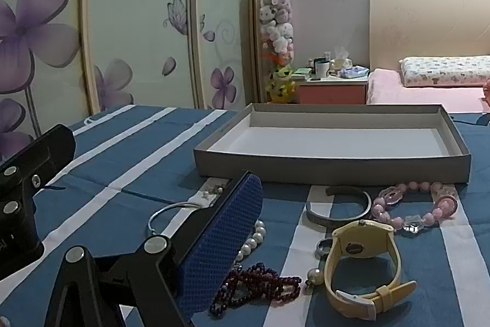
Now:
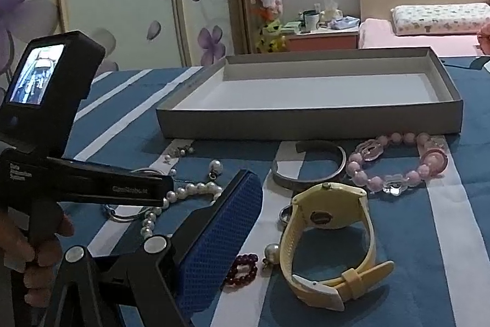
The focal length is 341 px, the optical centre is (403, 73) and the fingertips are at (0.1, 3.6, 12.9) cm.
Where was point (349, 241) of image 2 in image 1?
[377, 268]
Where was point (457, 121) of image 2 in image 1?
[466, 172]
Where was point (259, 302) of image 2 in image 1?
[303, 315]
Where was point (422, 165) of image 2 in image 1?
[436, 209]
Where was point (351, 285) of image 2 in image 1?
[384, 298]
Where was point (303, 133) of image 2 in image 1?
[331, 179]
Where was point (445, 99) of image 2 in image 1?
[455, 153]
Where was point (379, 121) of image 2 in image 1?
[397, 171]
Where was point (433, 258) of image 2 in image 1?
[446, 281]
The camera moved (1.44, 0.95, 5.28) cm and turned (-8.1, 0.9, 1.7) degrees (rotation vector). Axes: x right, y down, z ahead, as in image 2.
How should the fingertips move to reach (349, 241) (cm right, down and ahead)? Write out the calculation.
Match in image 1: (377, 268)
Lens distortion: too large to triangulate
Depth by eye: about 19.6 cm
Right of the camera: about -3.5 cm
Down from the camera: about 10.7 cm
Offset = (right, down, depth) - fingertips = (-3.5, 10.7, 19.6) - (0.1, 3.6, 12.9) = (-3.6, 7.1, 6.7) cm
Between the fingers? no
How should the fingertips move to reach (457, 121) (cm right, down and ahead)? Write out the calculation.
Match in image 1: (466, 172)
Lens distortion: small
Corrected for the turn = (466, 172) rotated by (8.1, -0.9, -1.7) degrees = (461, 120)
Disparity in x = 461 - 457 = 4 px, too small to triangulate
Depth by eye: about 32.0 cm
Right of the camera = (x - centre x) * depth / focal length = (457 - 403) * 32.0 / 341 = 5.1 cm
Down from the camera = (y - centre y) * depth / focal length = (121 - 73) * 32.0 / 341 = 4.5 cm
Offset = (right, down, depth) - fingertips = (5.1, 4.5, 32.0) - (0.1, 3.6, 12.9) = (5.0, 0.9, 19.1) cm
Between the fingers? no
